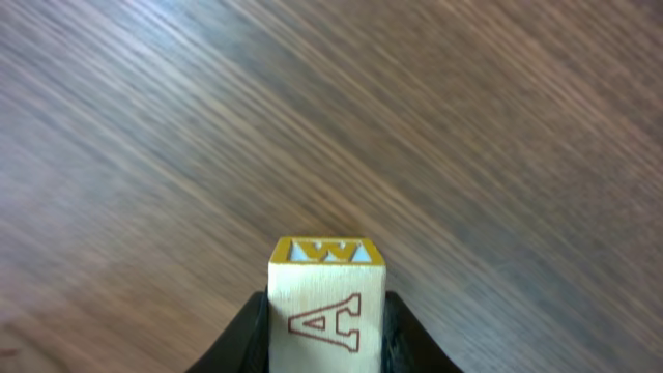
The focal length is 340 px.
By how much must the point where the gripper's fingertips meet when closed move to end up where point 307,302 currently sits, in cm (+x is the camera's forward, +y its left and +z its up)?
(-0.9, 0.5, 0.5)

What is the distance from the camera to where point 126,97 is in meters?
0.11

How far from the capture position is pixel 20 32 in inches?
4.23

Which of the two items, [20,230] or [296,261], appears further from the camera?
[20,230]

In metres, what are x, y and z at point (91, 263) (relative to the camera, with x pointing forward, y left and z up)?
(0.116, 0.082, -0.027)

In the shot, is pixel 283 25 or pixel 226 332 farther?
pixel 283 25

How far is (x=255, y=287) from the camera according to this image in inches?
4.61

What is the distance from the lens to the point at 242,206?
11.4cm

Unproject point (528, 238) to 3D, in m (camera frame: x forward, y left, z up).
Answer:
(0.116, -0.070, -0.019)

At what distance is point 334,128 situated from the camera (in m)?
0.11

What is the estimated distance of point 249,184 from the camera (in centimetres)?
11.3

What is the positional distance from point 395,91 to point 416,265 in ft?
0.20

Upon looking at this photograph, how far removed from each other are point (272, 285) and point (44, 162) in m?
0.09

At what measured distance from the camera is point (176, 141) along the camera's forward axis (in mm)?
112

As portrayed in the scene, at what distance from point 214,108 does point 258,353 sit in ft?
0.25

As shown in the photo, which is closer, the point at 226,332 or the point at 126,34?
the point at 226,332

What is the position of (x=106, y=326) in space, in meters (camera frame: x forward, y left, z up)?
(0.118, 0.079, -0.050)

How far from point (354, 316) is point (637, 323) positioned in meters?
0.11

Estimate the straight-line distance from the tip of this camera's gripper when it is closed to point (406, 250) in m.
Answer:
0.04

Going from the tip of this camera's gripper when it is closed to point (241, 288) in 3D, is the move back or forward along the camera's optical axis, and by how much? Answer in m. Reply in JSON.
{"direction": "forward", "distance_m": 0.022}

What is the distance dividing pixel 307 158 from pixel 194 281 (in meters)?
0.06

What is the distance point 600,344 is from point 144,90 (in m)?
0.18

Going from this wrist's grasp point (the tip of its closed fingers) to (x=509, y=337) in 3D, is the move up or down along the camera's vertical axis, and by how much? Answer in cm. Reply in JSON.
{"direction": "down", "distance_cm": 2.0}

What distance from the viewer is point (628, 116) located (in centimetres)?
11.2

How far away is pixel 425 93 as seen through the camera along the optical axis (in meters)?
0.11
